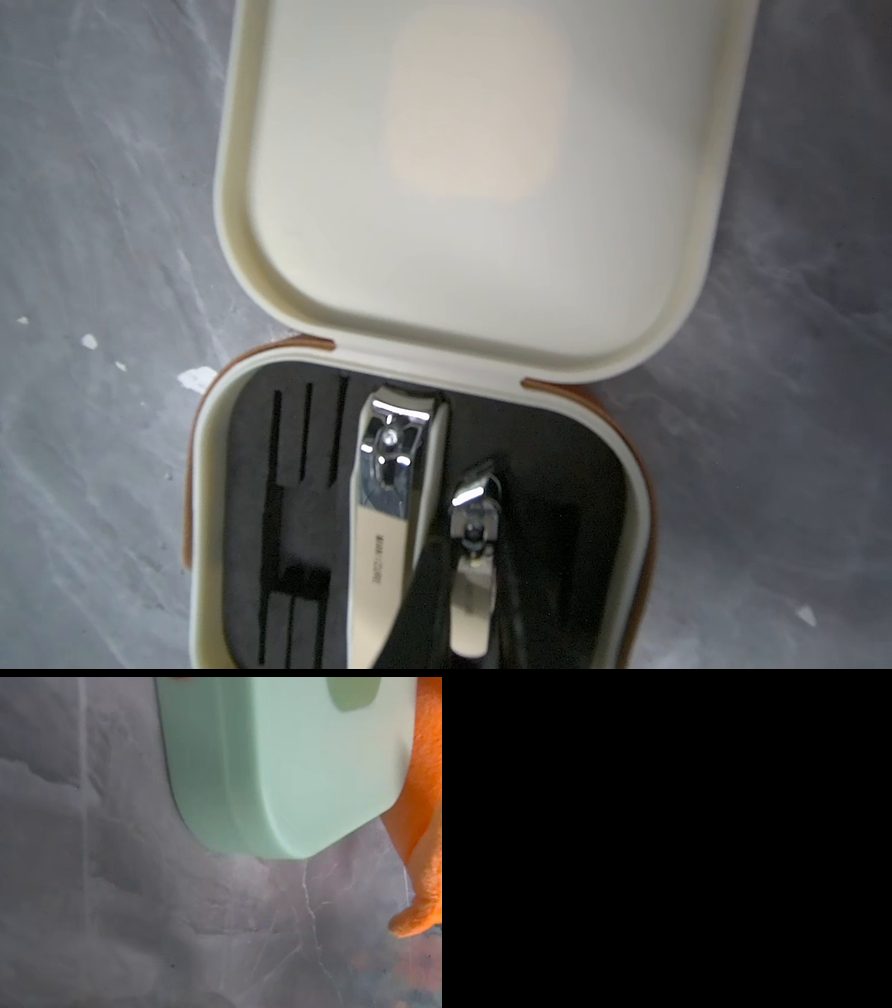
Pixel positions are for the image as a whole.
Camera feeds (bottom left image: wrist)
The scene depth at the surface at [173, 934] is 106 millimeters.
The distance between the lens and the mint case @ [277, 743] is 92 millimeters.
In camera coordinates, the surface at [196, 690] has a depth of 94 millimeters.
